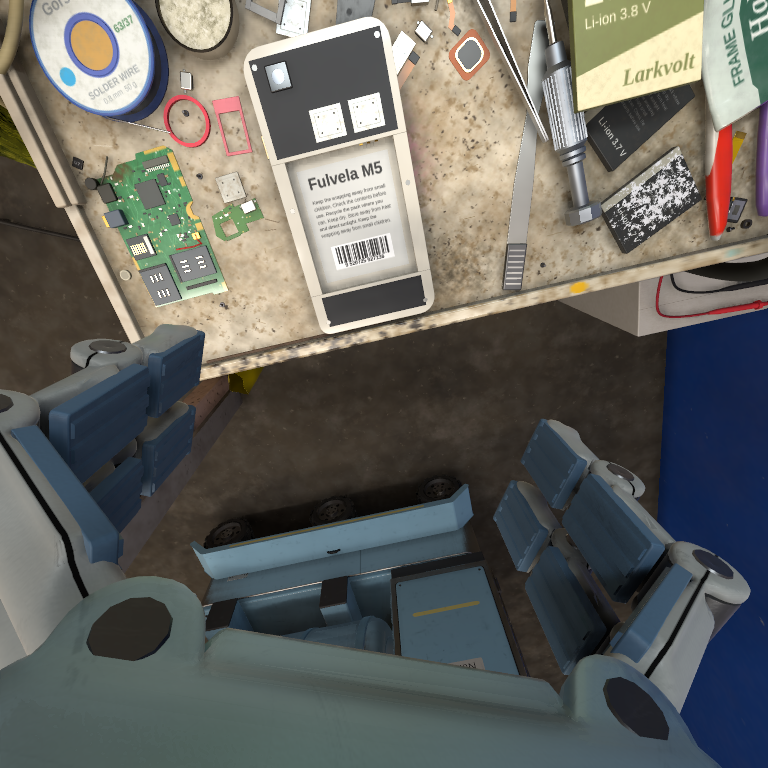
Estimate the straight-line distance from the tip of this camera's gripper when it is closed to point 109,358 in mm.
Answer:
82

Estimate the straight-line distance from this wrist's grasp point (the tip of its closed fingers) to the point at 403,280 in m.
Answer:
0.119

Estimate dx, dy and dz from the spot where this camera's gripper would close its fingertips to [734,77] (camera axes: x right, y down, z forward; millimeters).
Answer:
(181, -170, 51)

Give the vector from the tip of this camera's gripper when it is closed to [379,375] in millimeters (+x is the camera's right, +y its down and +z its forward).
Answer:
(-4, -39, 829)

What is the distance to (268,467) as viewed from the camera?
3.507 ft

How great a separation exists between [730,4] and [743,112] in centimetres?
4.7

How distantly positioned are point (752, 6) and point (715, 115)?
42mm

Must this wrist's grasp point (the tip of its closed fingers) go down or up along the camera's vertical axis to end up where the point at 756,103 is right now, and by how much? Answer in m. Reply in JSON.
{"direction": "up", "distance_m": 0.160}

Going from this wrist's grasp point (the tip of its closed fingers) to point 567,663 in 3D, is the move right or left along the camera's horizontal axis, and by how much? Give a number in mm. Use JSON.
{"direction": "right", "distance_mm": 56}

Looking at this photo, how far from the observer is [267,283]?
0.792ft

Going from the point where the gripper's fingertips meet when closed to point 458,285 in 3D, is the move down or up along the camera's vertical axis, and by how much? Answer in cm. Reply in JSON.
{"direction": "up", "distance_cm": 7.9}

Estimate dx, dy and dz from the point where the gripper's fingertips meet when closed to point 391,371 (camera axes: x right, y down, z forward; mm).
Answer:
(25, -49, 825)

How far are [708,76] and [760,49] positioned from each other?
0.023m

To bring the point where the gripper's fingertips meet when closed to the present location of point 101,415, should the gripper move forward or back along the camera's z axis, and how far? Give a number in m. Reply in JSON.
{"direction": "back", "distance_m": 0.064}

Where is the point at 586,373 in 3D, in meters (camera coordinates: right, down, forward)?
(0.502, -0.026, 0.990)

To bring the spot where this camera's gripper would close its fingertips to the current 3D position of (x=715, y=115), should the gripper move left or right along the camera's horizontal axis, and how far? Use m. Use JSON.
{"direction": "right", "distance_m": 0.177}

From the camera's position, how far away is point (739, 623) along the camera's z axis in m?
0.927

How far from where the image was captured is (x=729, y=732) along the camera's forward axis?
3.465ft

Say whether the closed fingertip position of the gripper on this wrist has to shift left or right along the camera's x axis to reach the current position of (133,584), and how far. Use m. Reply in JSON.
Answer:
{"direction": "left", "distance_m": 0.023}

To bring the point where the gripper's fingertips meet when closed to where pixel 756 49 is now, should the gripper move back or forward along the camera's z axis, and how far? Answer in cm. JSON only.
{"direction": "forward", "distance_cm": 4.6}
